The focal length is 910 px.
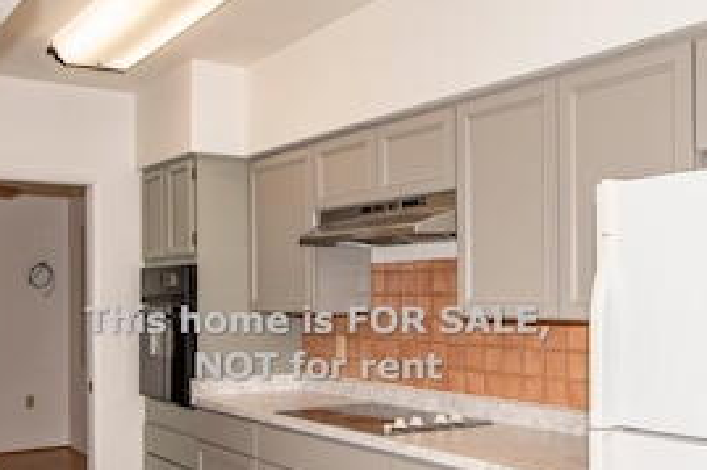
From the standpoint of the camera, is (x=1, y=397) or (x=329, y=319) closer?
(x=329, y=319)

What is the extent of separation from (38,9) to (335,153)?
4.51 ft

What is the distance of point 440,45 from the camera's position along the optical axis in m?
3.25

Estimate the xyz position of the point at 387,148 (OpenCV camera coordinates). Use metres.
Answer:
(0.13, -0.35, 3.61)

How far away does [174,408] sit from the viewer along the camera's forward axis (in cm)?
458

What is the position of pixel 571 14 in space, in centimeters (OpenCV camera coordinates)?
(64, -66, 272)

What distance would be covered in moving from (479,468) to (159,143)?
9.22ft

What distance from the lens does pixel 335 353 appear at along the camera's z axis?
14.7 ft

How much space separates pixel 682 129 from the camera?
244cm

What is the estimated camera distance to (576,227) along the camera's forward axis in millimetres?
2751

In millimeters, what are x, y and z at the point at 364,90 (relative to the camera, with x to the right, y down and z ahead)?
(38, -588, 3673)

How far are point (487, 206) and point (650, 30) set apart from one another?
2.78 feet

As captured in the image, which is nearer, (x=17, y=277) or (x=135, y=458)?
(x=135, y=458)

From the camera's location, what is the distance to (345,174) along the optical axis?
388cm

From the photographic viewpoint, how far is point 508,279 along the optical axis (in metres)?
3.01

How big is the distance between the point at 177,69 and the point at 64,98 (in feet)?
2.46

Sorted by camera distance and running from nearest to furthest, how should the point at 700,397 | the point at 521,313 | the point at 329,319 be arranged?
1. the point at 700,397
2. the point at 521,313
3. the point at 329,319

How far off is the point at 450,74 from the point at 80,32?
5.12 ft

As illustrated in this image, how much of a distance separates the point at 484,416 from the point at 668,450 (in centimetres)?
173

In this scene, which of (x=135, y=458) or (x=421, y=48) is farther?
(x=135, y=458)

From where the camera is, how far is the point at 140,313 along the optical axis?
16.2 ft

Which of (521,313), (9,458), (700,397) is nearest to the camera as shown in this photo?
(700,397)

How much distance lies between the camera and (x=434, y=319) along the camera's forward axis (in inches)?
152
